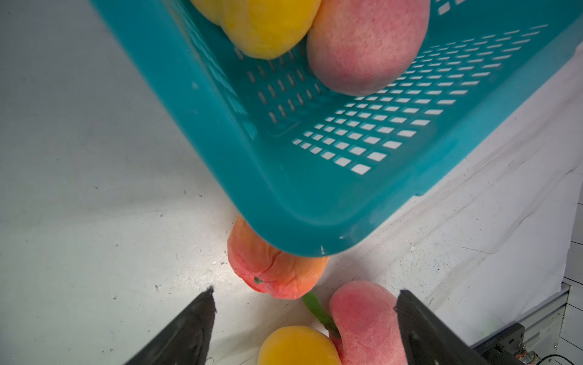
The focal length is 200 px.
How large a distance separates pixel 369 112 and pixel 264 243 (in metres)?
0.10

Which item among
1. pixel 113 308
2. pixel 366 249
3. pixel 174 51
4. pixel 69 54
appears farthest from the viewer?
pixel 366 249

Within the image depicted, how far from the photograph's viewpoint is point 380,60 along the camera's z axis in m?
0.12

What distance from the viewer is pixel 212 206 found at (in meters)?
0.15

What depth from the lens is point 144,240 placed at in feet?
0.47

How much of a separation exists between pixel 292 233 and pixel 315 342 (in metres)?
0.14

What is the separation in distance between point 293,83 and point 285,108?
0.02 metres

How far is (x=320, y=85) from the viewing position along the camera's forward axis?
0.540 ft

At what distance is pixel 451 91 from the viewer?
4.45 inches

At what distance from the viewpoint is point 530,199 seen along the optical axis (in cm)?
33.3

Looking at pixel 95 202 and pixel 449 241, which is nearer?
pixel 95 202

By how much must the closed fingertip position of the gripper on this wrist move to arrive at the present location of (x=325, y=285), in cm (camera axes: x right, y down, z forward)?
(2.7, 4.6, 11.1)

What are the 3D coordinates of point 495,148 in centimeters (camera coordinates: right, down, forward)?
(26.5, -4.3, 27.5)

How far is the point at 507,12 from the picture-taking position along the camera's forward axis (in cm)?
15.0

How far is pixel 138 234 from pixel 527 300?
628 mm

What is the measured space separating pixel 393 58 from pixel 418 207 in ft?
0.58

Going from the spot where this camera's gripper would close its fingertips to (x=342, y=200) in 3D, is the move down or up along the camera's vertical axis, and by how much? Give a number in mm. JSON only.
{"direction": "up", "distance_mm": 44}

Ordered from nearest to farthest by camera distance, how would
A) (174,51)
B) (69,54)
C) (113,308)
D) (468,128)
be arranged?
(174,51)
(468,128)
(69,54)
(113,308)

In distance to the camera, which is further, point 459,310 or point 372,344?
point 459,310

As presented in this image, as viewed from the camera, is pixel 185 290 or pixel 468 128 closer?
pixel 468 128

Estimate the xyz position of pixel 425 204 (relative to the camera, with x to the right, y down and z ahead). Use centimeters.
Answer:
(14.9, 2.4, 24.1)

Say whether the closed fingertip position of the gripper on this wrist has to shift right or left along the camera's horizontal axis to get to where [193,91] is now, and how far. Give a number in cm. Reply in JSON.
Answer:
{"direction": "left", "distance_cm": 2.6}

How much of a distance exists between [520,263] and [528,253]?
2.4 cm

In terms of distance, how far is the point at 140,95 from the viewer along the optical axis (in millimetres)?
129

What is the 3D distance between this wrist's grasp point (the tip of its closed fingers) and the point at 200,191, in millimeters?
101

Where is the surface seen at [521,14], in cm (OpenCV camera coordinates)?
(15.8, -11.2, 14.4)

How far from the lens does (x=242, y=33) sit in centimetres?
10.5
